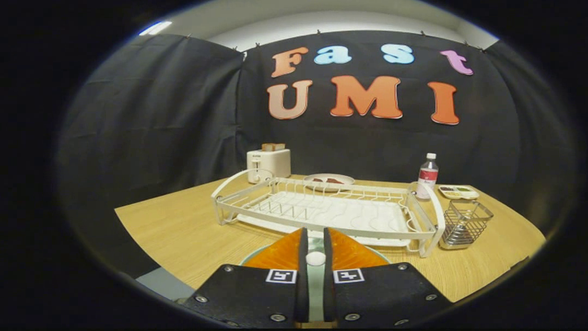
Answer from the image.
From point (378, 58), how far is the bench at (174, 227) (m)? 1.085 m
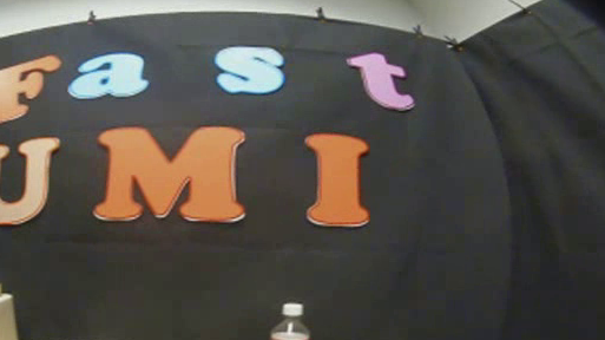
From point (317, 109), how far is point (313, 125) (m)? 0.055 m
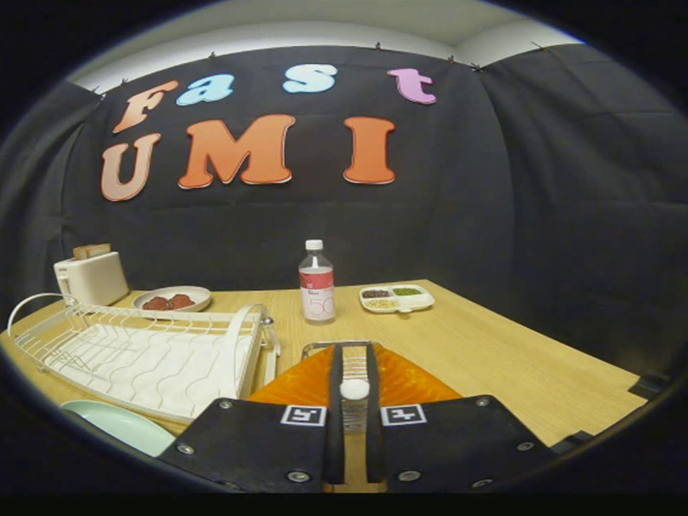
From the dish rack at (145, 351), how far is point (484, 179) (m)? 0.978 m
